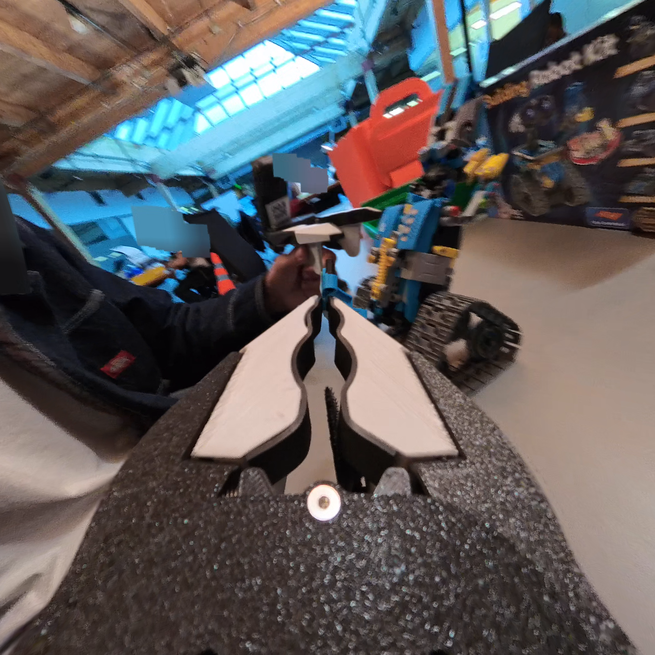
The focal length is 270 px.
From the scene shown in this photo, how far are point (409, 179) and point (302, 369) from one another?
2.712ft

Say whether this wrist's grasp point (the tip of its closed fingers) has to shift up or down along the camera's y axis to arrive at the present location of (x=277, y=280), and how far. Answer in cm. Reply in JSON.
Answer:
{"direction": "up", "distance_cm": 5.2}

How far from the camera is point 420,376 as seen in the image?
0.09 m

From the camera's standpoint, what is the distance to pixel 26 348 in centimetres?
30.5

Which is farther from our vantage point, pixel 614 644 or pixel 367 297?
pixel 367 297

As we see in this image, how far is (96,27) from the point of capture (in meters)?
3.30

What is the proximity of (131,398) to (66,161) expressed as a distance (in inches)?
266.59

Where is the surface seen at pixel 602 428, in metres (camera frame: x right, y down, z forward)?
(0.181, 0.066, 0.181)

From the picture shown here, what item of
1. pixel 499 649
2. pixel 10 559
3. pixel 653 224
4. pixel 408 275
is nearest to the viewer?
pixel 499 649

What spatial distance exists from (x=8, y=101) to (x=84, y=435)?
233.44 inches

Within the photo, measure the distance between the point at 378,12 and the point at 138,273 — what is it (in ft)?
19.44

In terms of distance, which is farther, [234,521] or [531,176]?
[531,176]

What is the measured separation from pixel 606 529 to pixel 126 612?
0.21 meters

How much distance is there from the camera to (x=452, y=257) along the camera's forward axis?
0.775ft

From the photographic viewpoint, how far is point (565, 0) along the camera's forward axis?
11.117ft

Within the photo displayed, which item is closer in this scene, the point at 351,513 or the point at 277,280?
the point at 351,513

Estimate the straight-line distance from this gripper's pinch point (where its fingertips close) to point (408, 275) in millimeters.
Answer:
117

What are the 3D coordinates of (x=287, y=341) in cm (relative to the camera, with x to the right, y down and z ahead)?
(-1.5, 0.5, 10.0)

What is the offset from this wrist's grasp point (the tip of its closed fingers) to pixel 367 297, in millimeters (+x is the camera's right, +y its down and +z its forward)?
(43, -16, 139)

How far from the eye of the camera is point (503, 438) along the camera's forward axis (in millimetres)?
68

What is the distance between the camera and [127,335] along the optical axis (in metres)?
0.43

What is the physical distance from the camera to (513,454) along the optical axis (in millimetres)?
64

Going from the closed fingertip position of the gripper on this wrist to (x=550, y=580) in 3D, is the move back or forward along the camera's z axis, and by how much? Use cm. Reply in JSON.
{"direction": "back", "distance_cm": 10.7}

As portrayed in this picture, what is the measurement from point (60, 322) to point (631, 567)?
561 mm

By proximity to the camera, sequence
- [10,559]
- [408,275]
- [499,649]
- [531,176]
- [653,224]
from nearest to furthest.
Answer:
[499,649] → [408,275] → [10,559] → [653,224] → [531,176]

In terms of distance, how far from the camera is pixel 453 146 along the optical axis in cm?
22.6

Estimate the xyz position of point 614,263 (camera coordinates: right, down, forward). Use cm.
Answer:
(32.3, -7.2, 30.9)
